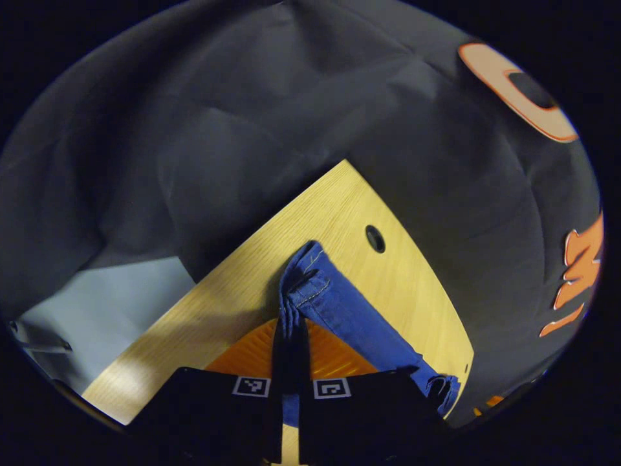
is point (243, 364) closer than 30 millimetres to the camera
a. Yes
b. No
b
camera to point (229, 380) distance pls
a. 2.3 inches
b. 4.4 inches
a
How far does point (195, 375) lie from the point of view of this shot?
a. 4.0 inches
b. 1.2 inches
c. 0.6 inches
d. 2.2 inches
d
